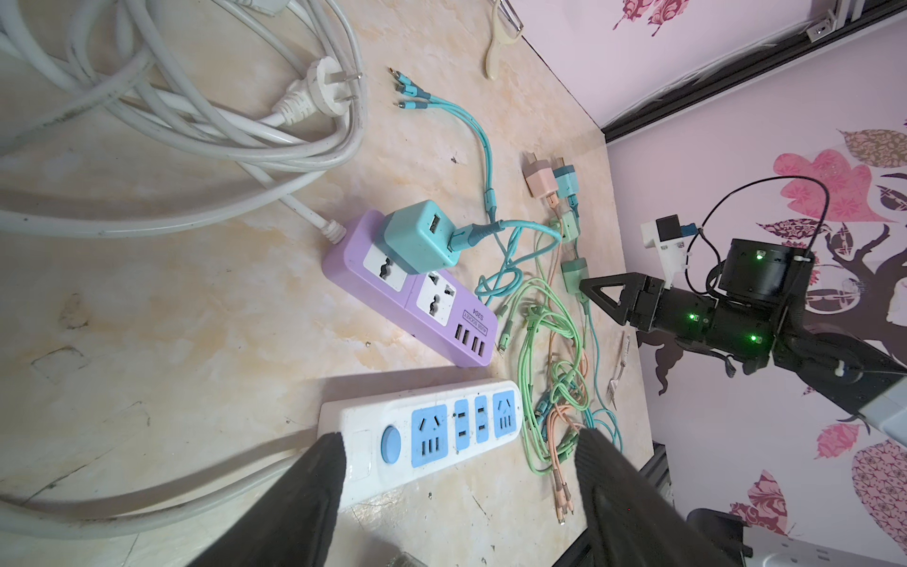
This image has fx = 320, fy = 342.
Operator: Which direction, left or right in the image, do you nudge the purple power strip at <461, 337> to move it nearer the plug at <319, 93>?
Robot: left
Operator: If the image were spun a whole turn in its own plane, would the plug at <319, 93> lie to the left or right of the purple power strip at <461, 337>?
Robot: left
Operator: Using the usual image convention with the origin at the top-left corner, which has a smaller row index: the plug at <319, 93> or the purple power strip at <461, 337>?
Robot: the plug
